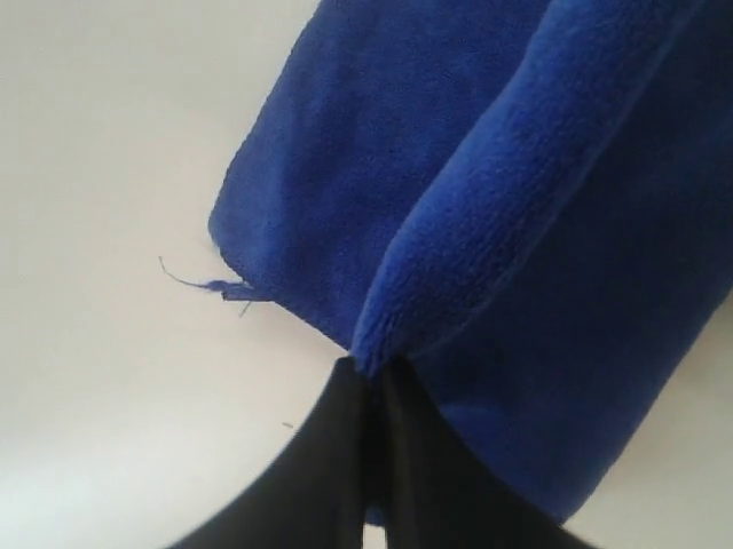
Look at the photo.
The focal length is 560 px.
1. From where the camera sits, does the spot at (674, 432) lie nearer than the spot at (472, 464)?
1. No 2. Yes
1. No
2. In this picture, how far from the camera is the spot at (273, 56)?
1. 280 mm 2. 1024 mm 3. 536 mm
1. 280 mm
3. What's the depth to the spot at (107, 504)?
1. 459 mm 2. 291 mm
2. 291 mm
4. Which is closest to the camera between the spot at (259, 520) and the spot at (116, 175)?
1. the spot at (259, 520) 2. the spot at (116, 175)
1. the spot at (259, 520)
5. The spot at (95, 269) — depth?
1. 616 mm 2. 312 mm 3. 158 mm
2. 312 mm
